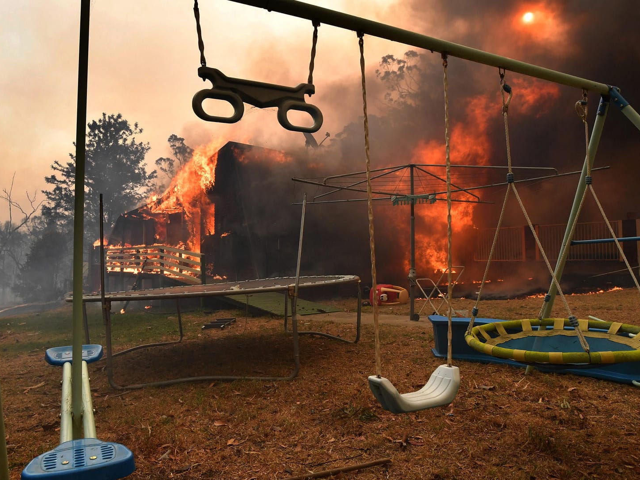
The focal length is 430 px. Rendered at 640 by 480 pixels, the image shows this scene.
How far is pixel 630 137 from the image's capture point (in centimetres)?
1484

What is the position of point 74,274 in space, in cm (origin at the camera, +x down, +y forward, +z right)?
(14, 168, -98)

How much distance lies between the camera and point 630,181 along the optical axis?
1519 centimetres

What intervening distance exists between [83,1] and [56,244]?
25.4m

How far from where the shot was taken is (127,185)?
2458cm

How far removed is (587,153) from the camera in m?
3.33

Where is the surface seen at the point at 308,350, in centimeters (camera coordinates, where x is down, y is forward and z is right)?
(135, 521, -15)

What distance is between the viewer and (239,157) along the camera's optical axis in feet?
41.9

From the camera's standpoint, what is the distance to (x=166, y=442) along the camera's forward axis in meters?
2.81

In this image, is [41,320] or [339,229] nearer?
[41,320]

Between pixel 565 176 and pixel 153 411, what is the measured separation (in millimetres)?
16366

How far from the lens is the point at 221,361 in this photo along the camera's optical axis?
15.8ft

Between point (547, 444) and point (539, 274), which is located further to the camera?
point (539, 274)

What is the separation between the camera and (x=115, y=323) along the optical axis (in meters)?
8.17

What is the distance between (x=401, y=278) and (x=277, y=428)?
453 inches

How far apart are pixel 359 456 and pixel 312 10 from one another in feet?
8.30

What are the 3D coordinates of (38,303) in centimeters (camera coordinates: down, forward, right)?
(313, 2072, -1397)

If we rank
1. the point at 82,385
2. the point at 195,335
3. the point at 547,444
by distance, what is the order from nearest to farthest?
the point at 82,385
the point at 547,444
the point at 195,335

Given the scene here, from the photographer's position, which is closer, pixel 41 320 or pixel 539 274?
pixel 41 320

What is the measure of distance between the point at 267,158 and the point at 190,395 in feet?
34.0

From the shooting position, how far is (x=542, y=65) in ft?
51.2

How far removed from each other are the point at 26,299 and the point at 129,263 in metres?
12.9

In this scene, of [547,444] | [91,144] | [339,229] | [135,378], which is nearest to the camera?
[547,444]
